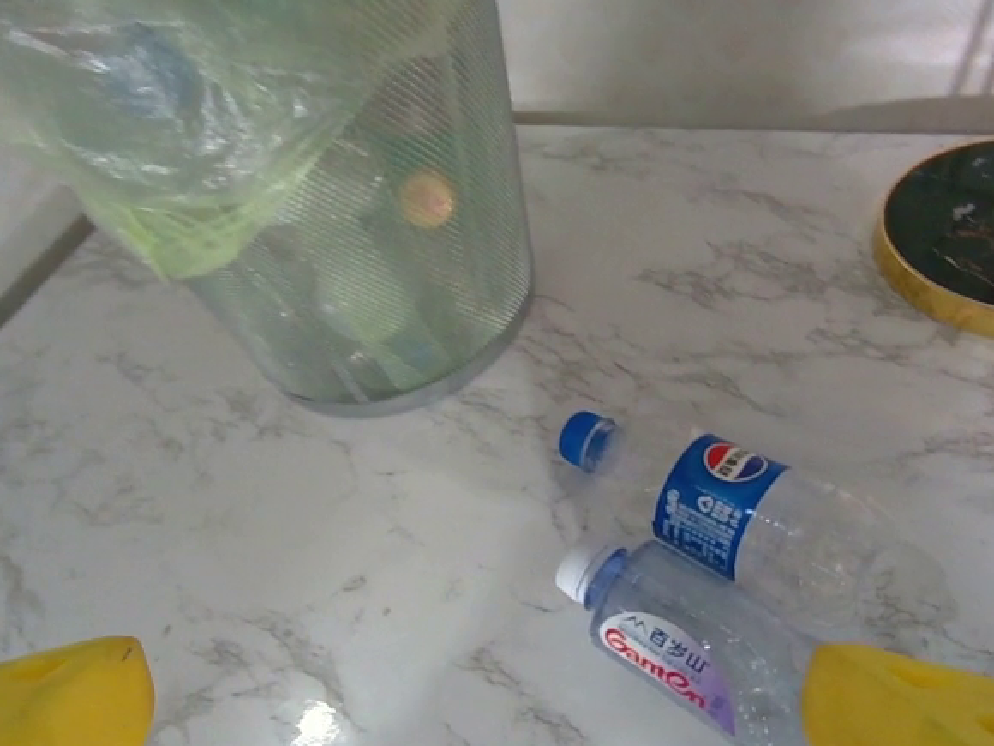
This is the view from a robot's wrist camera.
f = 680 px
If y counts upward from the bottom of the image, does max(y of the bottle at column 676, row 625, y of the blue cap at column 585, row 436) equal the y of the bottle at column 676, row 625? no
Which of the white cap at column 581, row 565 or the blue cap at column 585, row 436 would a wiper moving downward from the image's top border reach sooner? the blue cap
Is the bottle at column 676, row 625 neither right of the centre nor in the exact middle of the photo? no
